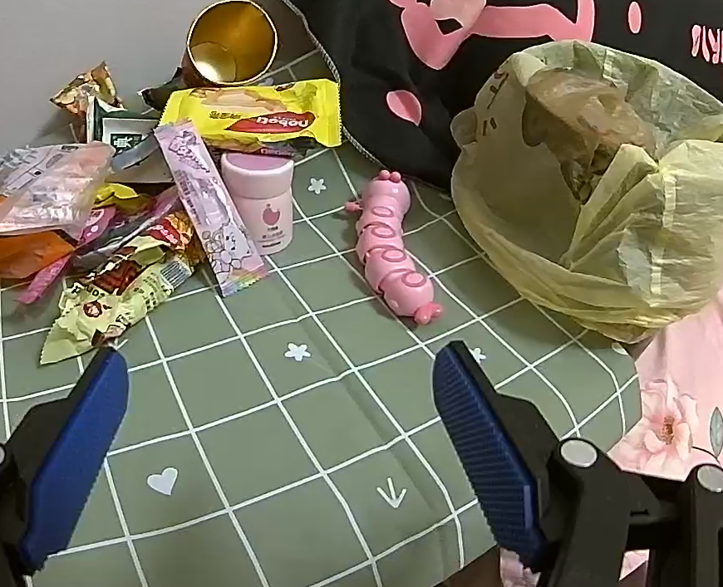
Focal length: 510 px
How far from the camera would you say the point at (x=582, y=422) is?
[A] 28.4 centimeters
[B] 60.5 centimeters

A

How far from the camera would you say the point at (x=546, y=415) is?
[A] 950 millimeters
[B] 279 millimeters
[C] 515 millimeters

B

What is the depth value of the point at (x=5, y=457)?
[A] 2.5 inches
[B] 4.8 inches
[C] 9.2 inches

A

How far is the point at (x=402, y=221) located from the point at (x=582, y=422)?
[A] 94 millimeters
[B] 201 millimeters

B

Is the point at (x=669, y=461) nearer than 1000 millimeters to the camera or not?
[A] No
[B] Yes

B

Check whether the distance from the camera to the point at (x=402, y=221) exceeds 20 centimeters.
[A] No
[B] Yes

B

